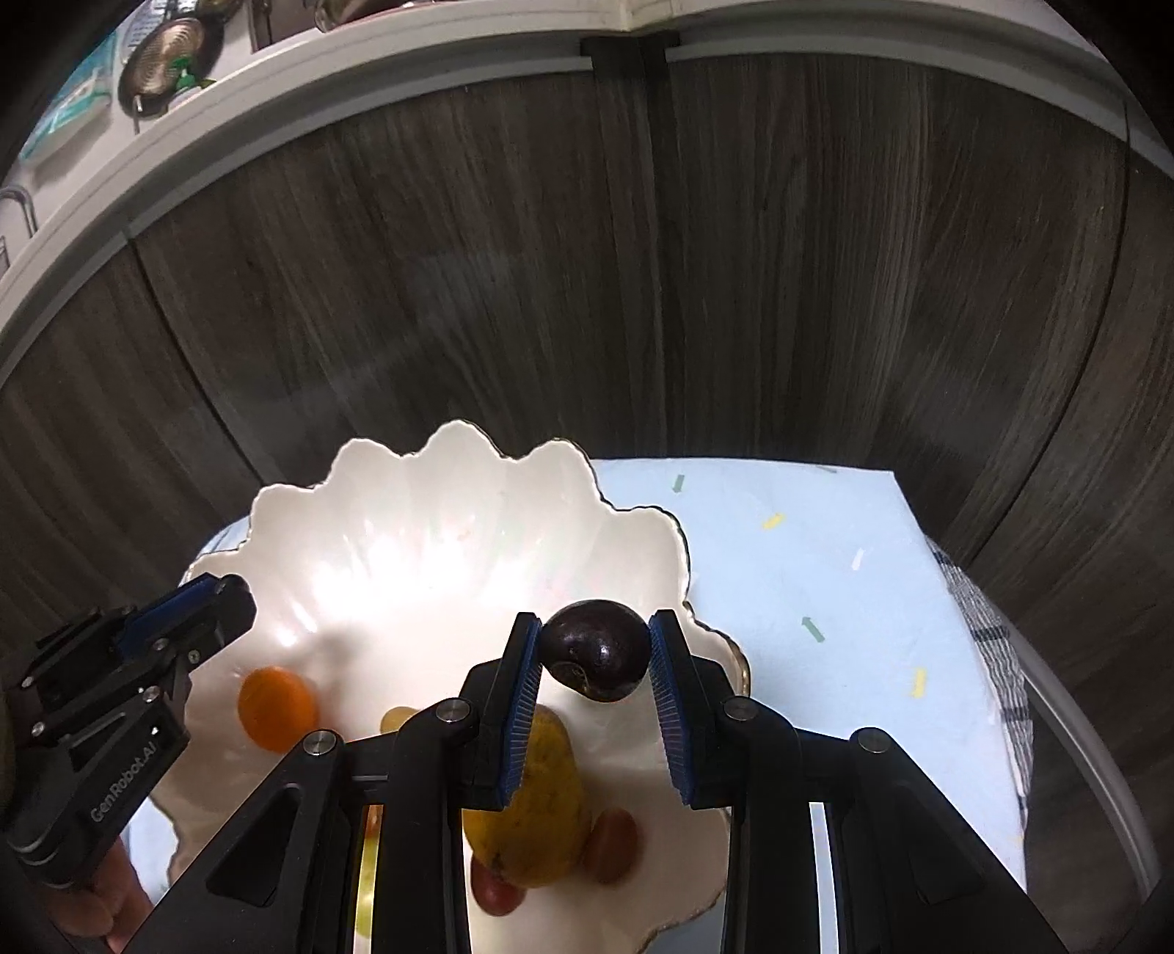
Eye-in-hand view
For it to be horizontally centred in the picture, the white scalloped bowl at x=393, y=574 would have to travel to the right.
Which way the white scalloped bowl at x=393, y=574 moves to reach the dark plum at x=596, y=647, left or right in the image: right.
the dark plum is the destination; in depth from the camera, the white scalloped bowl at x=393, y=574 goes closer
